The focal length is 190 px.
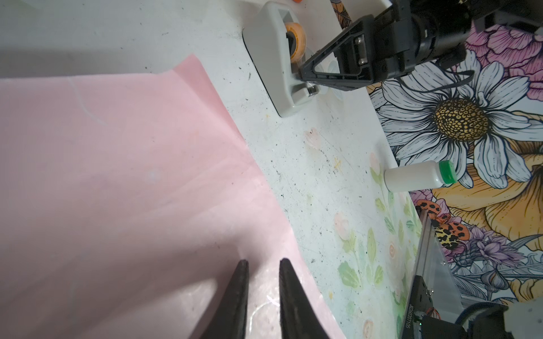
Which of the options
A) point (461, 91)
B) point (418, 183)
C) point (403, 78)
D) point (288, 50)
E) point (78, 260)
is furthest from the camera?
point (403, 78)

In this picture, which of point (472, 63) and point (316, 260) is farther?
point (472, 63)

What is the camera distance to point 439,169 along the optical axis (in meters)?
0.35

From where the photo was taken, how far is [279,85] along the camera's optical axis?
0.769ft

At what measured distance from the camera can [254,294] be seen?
0.308ft

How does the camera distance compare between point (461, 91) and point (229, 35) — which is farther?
point (461, 91)

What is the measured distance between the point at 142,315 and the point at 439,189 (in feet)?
2.22

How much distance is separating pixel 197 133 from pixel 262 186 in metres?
0.05

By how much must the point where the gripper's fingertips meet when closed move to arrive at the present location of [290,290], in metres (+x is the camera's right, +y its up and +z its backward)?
(0.010, 0.006, 0.022)

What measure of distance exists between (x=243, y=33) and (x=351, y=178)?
0.27 meters

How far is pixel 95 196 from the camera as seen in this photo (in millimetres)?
73

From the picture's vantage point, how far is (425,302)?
1.239 ft

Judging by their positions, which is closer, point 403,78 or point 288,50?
point 288,50

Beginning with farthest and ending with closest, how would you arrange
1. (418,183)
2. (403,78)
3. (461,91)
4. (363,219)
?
(403,78) > (461,91) > (418,183) > (363,219)

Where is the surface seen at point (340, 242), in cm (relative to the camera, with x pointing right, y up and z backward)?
(10.9, -10.7, -27.5)

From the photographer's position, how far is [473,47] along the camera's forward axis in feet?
1.26

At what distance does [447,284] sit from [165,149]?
29.85 inches

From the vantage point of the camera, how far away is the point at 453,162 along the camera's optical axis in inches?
18.56

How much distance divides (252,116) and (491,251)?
69.8 centimetres

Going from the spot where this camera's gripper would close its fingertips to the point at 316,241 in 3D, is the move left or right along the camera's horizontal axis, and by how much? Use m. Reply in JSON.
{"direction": "right", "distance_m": 0.067}

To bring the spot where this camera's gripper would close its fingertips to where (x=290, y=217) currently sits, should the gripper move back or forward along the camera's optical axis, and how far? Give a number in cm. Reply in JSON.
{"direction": "forward", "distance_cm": 13.2}

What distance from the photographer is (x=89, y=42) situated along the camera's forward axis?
0.14 meters

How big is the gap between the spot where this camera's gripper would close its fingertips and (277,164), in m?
0.15

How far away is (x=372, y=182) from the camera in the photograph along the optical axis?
0.38 m

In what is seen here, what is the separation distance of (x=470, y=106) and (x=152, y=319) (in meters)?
0.63

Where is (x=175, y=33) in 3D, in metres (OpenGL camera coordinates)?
(-0.087, 0.119, -0.187)

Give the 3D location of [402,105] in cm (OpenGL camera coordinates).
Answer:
(36.1, 14.1, -49.8)
